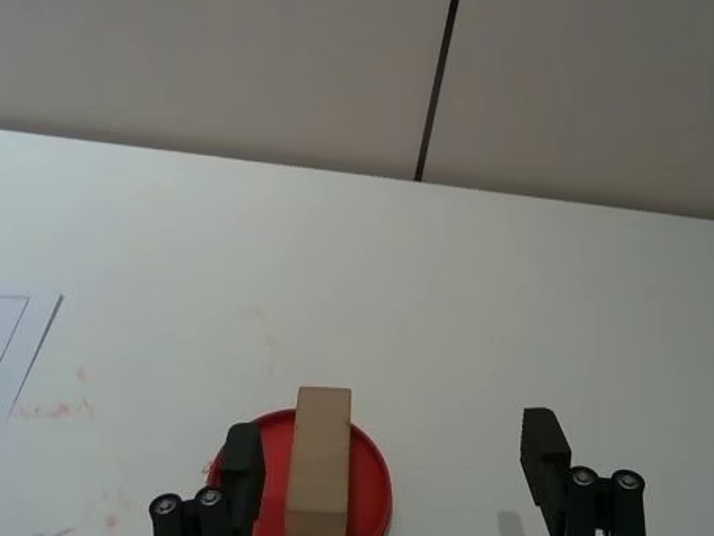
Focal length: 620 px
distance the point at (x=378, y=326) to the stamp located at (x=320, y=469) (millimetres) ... 104
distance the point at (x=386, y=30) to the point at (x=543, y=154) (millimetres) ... 114
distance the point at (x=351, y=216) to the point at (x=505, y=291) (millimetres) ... 92
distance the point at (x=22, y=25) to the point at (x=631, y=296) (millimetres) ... 355
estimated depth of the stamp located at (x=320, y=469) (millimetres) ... 195
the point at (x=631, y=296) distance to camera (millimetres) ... 318
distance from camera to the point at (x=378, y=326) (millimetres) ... 290
